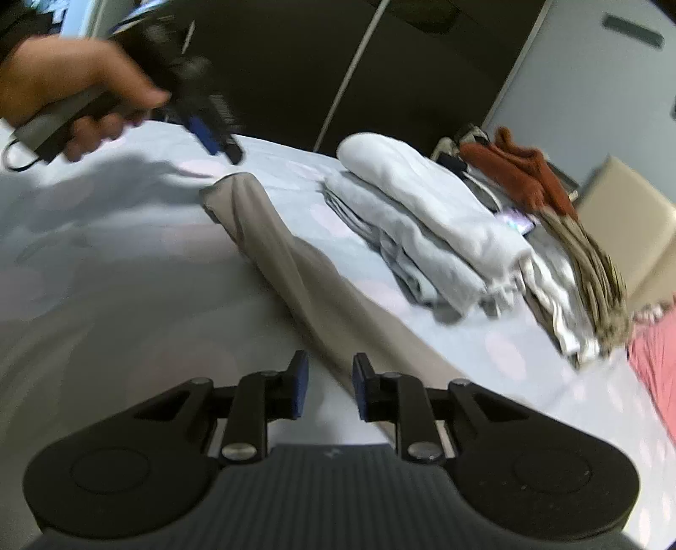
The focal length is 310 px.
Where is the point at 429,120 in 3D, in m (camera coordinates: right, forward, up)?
(0.497, 1.420, 0.857)

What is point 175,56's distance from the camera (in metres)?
0.15

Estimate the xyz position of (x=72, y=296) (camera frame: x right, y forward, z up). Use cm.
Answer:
(-18.3, 16.4, -0.8)

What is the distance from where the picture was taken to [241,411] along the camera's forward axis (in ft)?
0.24

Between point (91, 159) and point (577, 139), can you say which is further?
point (577, 139)

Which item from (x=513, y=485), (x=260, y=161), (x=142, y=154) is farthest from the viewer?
(x=260, y=161)

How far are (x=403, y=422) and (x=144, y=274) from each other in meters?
0.21

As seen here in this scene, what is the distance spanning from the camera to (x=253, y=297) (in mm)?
239

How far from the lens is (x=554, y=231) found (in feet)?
1.42

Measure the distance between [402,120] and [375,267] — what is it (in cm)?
134.5

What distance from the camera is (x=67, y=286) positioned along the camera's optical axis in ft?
0.55

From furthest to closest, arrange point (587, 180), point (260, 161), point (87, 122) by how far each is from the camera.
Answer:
point (587, 180) → point (260, 161) → point (87, 122)

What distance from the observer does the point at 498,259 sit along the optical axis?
261mm

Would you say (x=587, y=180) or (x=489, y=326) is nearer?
(x=489, y=326)

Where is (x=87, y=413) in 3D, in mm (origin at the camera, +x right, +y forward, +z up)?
(-134, 122, -70)

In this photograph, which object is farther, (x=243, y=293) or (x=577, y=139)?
(x=577, y=139)

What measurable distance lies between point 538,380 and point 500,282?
15.1 centimetres

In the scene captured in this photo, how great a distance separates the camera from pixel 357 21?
0.98m

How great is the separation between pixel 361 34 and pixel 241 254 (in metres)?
1.32

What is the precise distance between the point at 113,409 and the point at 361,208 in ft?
1.10

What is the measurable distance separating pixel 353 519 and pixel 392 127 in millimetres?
1619

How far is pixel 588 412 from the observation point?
31.1 cm

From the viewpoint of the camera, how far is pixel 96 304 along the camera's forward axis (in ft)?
0.56
